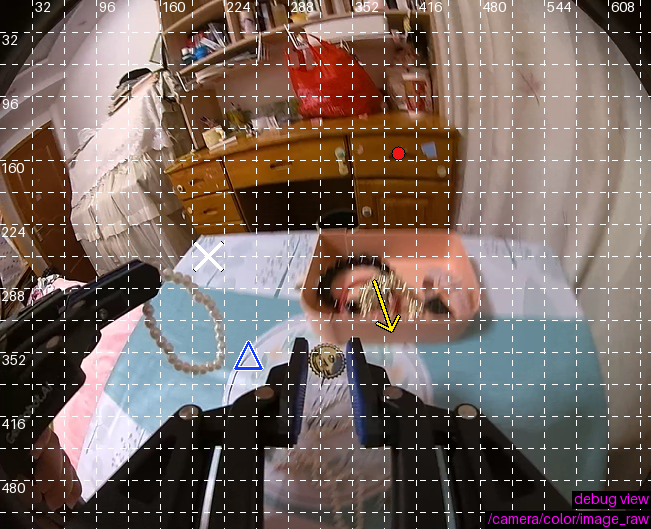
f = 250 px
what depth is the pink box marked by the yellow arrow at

216 mm or so.

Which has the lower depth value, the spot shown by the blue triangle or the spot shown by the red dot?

The spot shown by the blue triangle is closest.

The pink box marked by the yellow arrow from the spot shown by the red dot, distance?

Approximately 657 mm.

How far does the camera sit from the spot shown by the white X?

Close to 408 mm.

